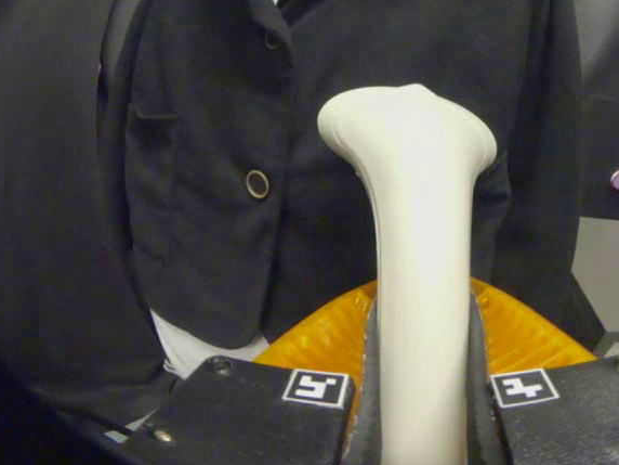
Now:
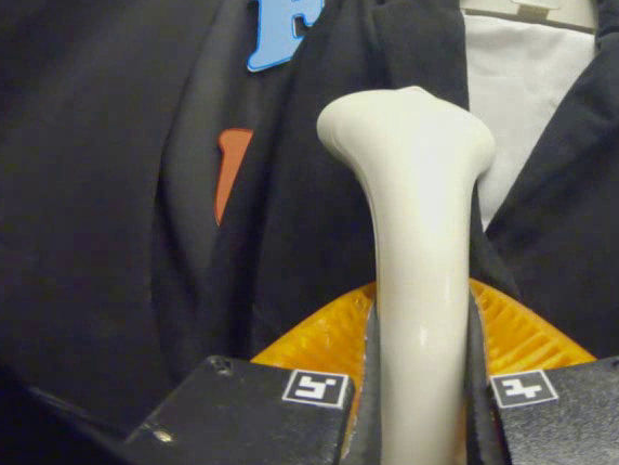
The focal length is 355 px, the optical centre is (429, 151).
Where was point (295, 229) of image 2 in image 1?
[157, 33]
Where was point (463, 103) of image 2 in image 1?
out of view
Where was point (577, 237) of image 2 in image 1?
[344, 3]
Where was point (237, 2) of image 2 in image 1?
out of view
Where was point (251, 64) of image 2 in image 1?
out of view
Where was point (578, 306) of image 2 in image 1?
[344, 58]
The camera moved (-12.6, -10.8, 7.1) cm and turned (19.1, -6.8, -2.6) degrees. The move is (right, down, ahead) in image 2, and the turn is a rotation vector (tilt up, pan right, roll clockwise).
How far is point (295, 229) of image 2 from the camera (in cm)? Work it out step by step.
Same point in image 1: (157, 33)
Lens distortion: too large to triangulate
Depth: about 22.9 cm
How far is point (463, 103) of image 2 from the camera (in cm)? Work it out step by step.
Same point in image 1: out of view, so can't triangulate
Depth: about 24.8 cm
